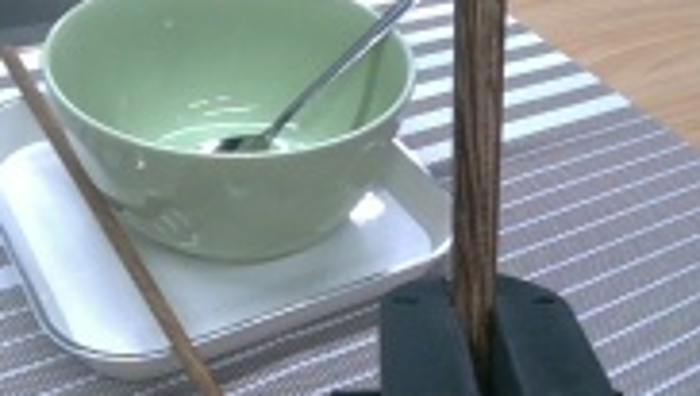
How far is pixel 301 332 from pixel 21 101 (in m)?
0.15

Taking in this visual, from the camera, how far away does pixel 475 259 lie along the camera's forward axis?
100 mm

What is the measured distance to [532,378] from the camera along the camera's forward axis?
3.17 inches

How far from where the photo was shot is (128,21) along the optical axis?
0.32 metres

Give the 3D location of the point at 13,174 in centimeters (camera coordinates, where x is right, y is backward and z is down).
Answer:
(-12.9, -32.8, -0.8)

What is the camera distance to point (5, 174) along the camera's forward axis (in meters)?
0.33

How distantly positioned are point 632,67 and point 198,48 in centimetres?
23.9

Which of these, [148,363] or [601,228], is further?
[601,228]

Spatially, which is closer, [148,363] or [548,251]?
[148,363]

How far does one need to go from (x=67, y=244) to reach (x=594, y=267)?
19.6 centimetres

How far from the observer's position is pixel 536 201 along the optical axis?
1.143 feet

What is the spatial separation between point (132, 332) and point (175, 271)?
0.03 m

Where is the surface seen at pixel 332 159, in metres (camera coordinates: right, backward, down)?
(-0.005, -0.255, -0.011)

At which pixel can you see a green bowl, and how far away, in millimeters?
(232,198), 256 millimeters

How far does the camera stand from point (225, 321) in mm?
277

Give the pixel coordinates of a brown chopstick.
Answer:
(482, 71)

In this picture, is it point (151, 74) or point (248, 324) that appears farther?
point (151, 74)

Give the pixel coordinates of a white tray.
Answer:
(44, 224)

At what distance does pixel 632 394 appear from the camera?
270mm

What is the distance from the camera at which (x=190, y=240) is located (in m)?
0.28
